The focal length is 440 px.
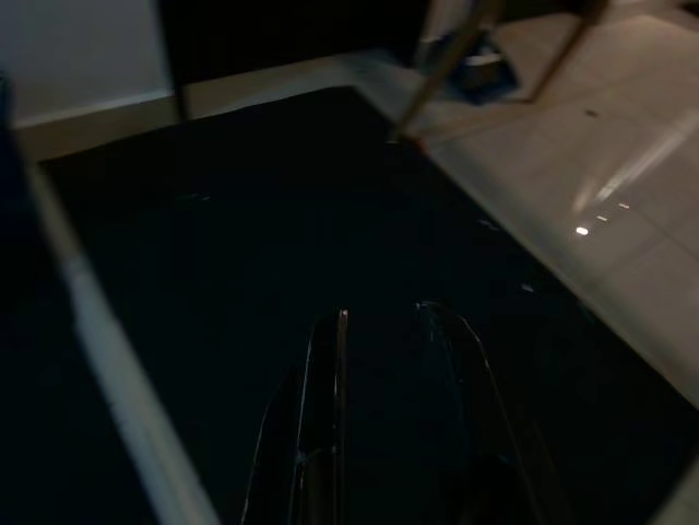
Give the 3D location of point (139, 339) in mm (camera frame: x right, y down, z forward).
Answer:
(-387, 151, 807)

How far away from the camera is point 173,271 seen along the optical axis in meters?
0.888

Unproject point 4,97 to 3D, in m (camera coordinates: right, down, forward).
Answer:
(-0.567, -0.263, 0.723)

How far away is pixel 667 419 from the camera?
2.879 feet

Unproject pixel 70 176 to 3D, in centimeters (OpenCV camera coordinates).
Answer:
(-62.4, -18.1, 98.0)

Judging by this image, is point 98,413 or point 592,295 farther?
point 592,295

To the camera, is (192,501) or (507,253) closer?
(192,501)

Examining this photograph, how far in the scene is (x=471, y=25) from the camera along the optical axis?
946 mm

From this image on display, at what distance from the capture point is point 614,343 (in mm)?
951

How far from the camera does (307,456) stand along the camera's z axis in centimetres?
6.5

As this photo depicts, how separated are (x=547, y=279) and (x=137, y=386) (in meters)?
0.887

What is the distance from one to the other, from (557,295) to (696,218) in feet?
2.034

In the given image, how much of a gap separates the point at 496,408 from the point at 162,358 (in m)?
0.822

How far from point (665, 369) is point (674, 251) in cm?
39.3

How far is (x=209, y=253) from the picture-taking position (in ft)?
3.017

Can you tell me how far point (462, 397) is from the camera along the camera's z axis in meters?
0.072

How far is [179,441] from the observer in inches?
28.17

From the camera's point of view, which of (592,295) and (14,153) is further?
(592,295)

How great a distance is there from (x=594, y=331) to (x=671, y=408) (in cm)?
19.7

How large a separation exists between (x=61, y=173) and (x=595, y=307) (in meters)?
1.246

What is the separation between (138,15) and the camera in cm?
90.2
